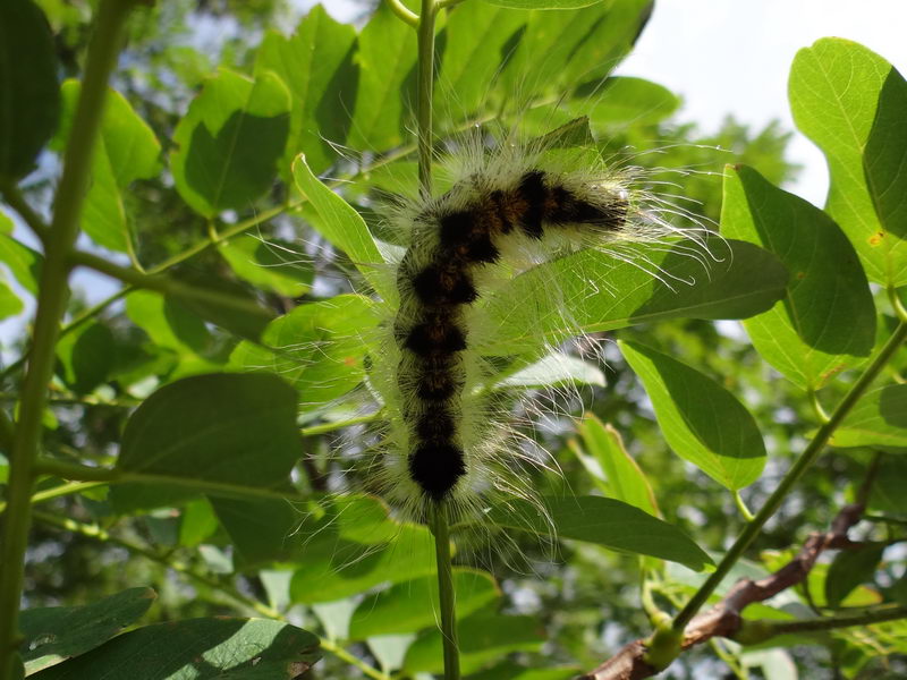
(1) Find the distance between the green leaf located at (x=632, y=291) and the camera. In millimeters, please. Tell me briefly.
Solution: 119 mm.
